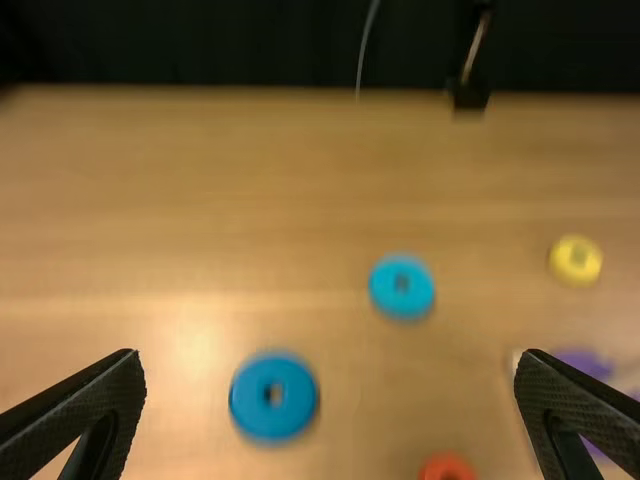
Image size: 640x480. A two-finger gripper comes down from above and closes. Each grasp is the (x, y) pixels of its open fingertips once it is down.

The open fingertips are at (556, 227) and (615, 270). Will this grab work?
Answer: No

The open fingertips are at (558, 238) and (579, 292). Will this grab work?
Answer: Yes

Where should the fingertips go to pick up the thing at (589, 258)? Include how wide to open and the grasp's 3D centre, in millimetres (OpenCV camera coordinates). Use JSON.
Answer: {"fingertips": [[540, 241], [601, 286]], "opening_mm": 70, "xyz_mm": [254, 26, 400]}

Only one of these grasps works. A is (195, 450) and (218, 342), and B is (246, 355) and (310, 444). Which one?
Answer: B

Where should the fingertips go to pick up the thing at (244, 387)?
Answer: [[216, 410], [327, 386]]

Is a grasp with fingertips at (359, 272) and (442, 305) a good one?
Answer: Yes

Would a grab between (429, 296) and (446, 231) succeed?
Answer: No

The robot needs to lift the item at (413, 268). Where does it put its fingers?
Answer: [[360, 273], [440, 308]]

